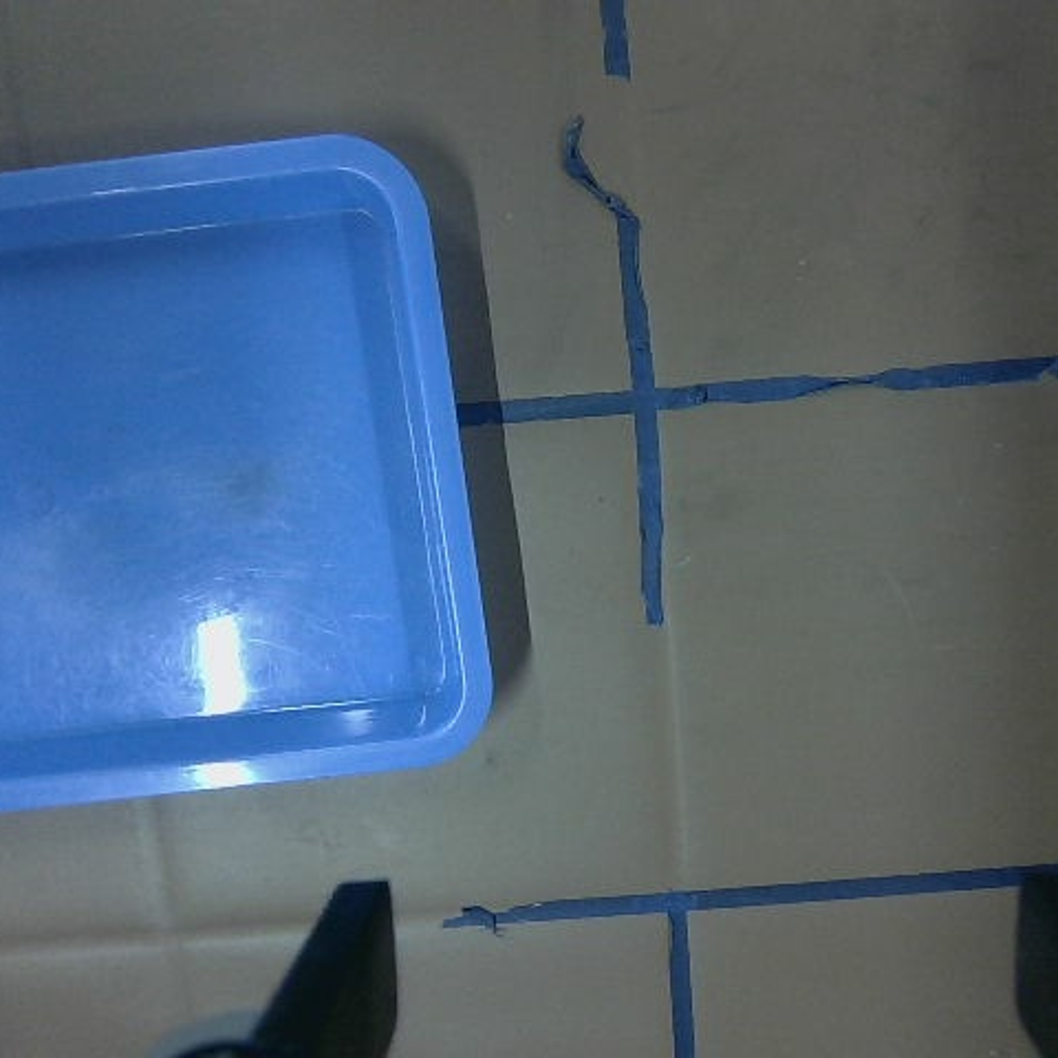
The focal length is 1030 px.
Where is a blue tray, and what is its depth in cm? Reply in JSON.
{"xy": [179, 439], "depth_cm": 45.5}
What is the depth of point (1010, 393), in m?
0.453
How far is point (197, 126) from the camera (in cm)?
43.4
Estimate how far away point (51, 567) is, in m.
0.465
